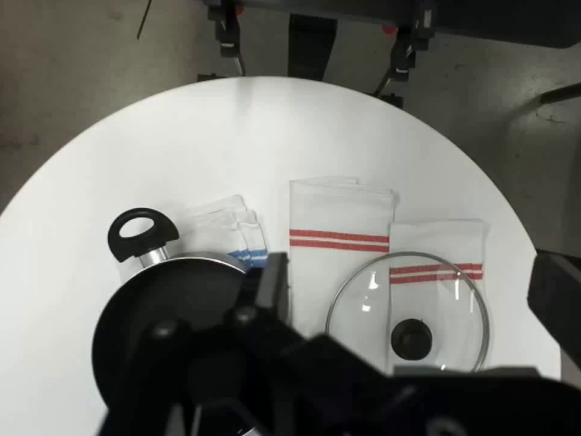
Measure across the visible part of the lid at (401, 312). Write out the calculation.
Physical size ≈ 24.3 cm
Endpoints: (328, 315), (486, 310)
Size in the image = sqrt((486 - 328)^2 + (315 - 310)^2) = 158 px
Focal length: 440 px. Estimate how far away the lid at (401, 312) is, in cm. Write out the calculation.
Depth = focal length * physical size / size in the image = 440 * 24.3 / 158 = 67.7 cm
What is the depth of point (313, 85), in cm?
65.6
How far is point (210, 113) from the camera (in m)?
0.650
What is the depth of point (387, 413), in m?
0.076
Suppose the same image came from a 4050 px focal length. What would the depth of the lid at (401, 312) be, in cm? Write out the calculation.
Depth = focal length * physical size / size in the image = 4050 * 24.3 / 158 = 622.9 cm
